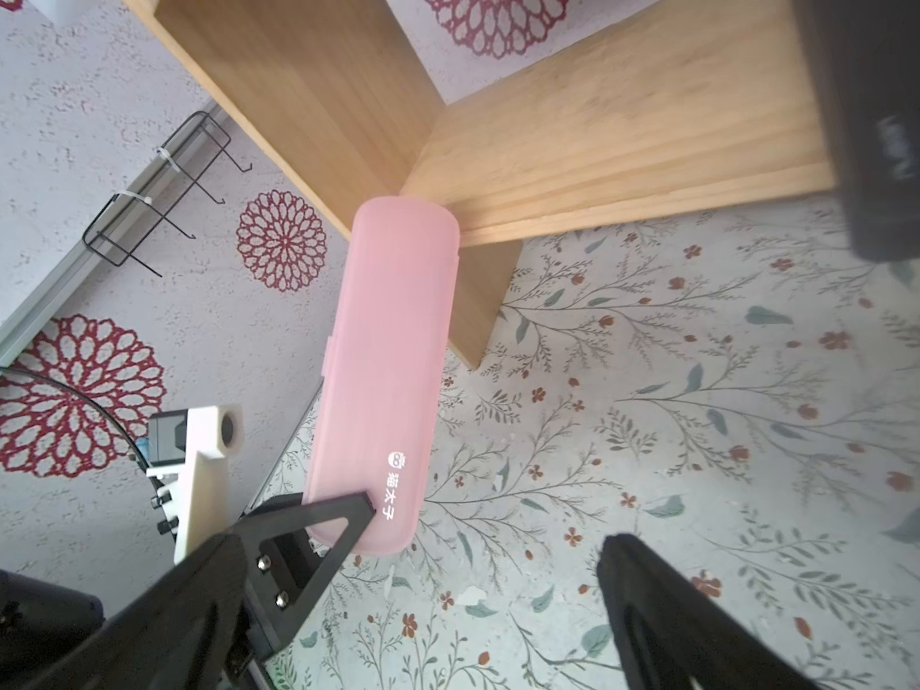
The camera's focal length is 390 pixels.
gripper aperture needed for the pink pencil case at <386, 343>? Tell me briefly. 8.2 centimetres wide.
Depth to the pink pencil case at <386, 343>, please. Tell me briefly. Maybe 26.2 centimetres.
